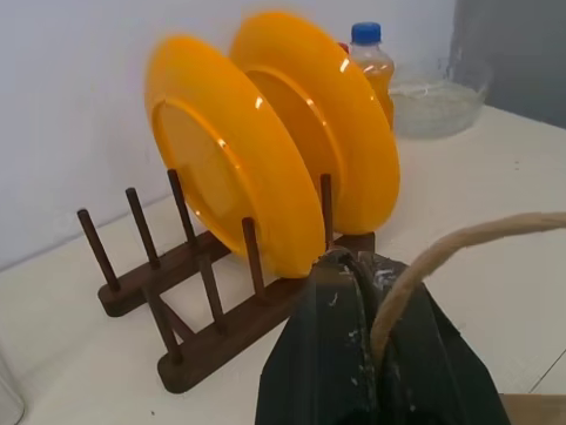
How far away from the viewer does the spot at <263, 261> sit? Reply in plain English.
The distance from the camera to the spot at <263, 261> comes out to 35.3 cm.

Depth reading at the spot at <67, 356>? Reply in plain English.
Relative to the camera, the spot at <67, 356> sits at a depth of 35.6 cm.

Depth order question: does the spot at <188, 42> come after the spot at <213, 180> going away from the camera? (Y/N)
N

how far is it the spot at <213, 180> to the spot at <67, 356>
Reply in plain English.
The segment joining the spot at <213, 180> and the spot at <67, 356> has a length of 17.2 cm.

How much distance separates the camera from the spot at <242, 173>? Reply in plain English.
Measured from the camera, the spot at <242, 173> is 29.4 cm away.

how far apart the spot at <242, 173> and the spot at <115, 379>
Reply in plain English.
Measured in 3D, the distance from the spot at <242, 173> to the spot at <115, 379> is 17.6 cm.

